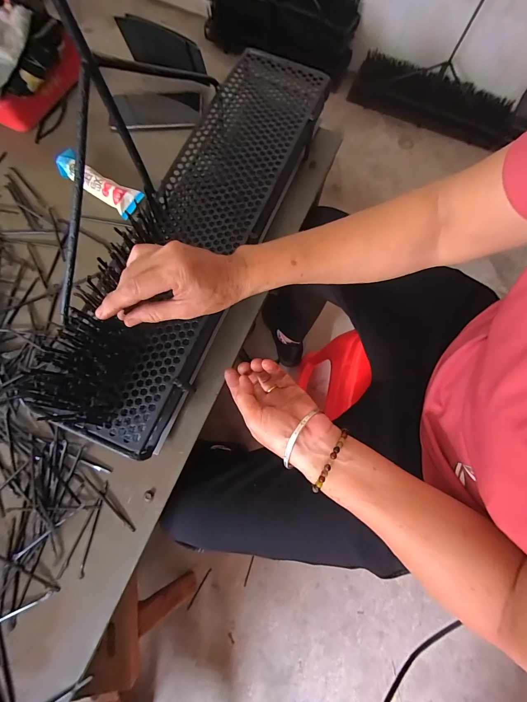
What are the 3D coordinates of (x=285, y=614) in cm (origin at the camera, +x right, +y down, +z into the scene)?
(6.0, 70.5, 82.0)

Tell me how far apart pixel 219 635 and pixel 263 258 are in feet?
3.254

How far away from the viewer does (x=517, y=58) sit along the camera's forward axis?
1.094 metres

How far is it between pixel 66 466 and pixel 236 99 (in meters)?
0.567

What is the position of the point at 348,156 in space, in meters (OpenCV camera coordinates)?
(0.343, -0.787, 1.242)

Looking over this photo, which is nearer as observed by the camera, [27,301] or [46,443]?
[46,443]

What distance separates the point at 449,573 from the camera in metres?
0.259

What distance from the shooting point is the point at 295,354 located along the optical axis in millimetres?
940

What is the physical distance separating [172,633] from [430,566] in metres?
0.840

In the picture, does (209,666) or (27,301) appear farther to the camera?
(209,666)

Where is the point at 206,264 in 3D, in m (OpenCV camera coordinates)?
(-0.051, -0.078, 0.278)

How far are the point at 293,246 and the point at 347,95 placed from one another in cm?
148.7

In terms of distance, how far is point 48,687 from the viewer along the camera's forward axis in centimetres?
34.7

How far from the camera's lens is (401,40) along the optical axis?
1225 millimetres

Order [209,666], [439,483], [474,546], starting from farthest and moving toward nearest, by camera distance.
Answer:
[209,666] → [439,483] → [474,546]

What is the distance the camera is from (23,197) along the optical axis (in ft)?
1.655

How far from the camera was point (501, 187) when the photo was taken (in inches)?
9.35

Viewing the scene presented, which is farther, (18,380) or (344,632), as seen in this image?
(344,632)

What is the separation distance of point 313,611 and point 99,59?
3.724ft

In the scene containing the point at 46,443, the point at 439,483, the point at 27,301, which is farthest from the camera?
the point at 27,301

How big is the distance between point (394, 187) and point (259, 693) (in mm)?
1712

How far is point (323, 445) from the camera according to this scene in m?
0.287

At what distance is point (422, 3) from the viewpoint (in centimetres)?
109.0
